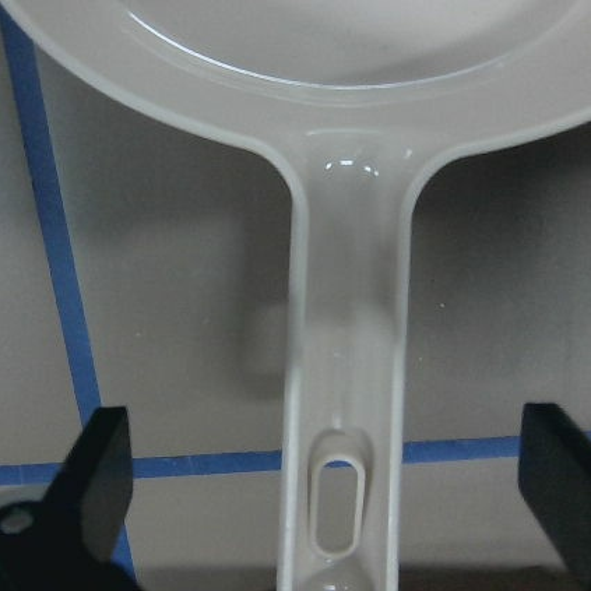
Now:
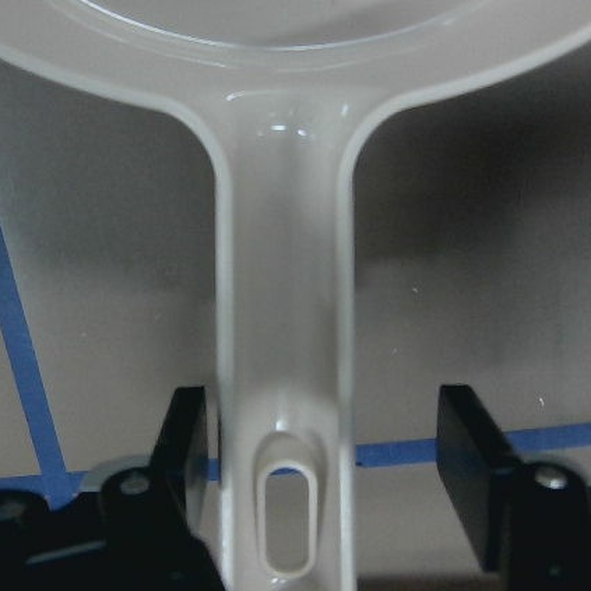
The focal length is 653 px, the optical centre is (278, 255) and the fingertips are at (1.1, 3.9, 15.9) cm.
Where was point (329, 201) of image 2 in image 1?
[391, 233]
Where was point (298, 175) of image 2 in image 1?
[364, 207]
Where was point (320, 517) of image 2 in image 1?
[365, 506]
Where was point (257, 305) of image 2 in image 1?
[318, 317]
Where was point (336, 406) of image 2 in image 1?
[387, 410]
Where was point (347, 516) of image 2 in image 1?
[394, 507]
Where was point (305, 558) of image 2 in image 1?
[349, 541]
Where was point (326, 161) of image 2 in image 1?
[390, 196]
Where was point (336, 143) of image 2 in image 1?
[399, 180]
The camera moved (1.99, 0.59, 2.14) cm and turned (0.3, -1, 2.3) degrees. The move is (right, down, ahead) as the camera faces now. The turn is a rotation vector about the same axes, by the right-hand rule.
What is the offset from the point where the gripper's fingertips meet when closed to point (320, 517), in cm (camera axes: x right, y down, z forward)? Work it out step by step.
Same point in image 1: (365, 506)
Lens distortion: small
Without the rotation = (365, 506) rotated by (-0.3, 1, -2.3) degrees = (387, 507)
Shift in x = 387 - 320 = 67 px
Pixels from centre = 387 - 278 = 109 px
Depth = (focal length * move right - pixels from centre * move ahead) / shift = (653 * 1.99 - 109 * 2.14) / 67 = (1299.47 - 233.26) / 67 = 1066.21 / 67 = 15.9 cm
Right of the camera = (x - centre x) * depth / focal length = (320 - 278) * 15.9 / 653 = 1.0 cm
Down from the camera = (y - centre y) * depth / focal length = (517 - 255) * 15.9 / 653 = 6.4 cm
From the fingertips = (right, down, depth) - fingertips = (1.0, 6.4, 15.9) - (1.1, 3.9, 15.9) = (-0.1, 2.5, 0.0) cm
Between the fingers? no
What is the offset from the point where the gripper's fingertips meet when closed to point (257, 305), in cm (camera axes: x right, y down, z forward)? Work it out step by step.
Same point in image 1: (318, 317)
Lens distortion: small
Without the rotation = (318, 317) rotated by (-0.3, 1, -2.3) degrees = (332, 319)
Shift in x = 332 - 257 = 75 px
Pixels from centre = 332 - 278 = 54 px
Depth = (focal length * move right - pixels from centre * move ahead) / shift = (653 * 1.99 - 54 * 2.14) / 75 = (1299.47 - 115.56) / 75 = 1183.91 / 75 = 15.8 cm
Right of the camera = (x - centre x) * depth / focal length = (257 - 278) * 15.8 / 653 = -0.5 cm
Down from the camera = (y - centre y) * depth / focal length = (305 - 255) * 15.8 / 653 = 1.2 cm
From the fingertips = (right, down, depth) - fingertips = (-0.5, 1.2, 15.8) - (1.1, 3.9, 15.9) = (-1.6, -2.7, -0.1) cm
Between the fingers? no
